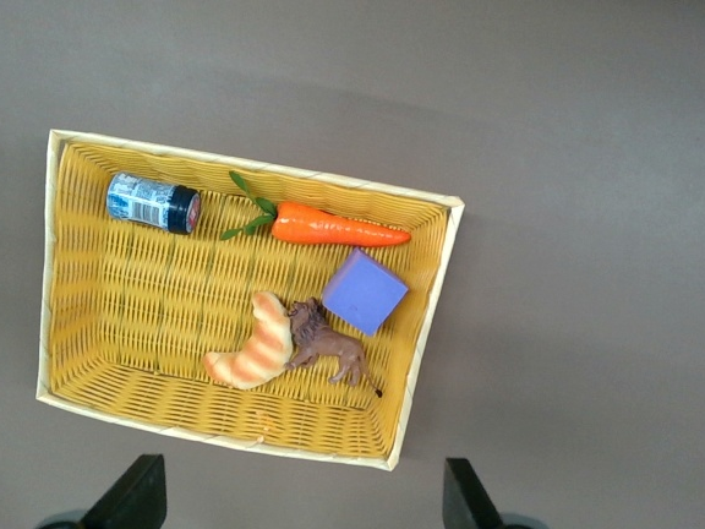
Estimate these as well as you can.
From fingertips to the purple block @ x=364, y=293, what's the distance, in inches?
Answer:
12.3 in
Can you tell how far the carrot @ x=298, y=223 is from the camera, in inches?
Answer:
18.8 in
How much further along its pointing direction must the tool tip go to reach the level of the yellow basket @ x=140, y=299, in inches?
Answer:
14.7 in
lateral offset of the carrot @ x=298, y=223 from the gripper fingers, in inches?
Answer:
left 1.1 in
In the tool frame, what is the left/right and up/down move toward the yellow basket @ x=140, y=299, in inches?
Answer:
left 8.3 in; up 0.5 in
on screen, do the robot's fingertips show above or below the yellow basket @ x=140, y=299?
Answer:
below
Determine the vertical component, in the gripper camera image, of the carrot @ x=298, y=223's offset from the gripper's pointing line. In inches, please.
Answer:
up 3.8 in
